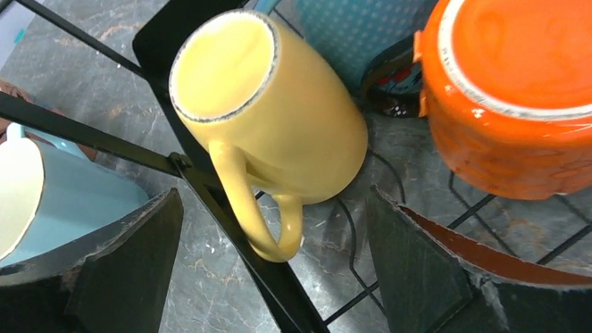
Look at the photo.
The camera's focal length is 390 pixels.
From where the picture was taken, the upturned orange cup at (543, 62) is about 12.8 cm away.
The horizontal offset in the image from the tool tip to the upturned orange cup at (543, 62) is 9.0 cm right.
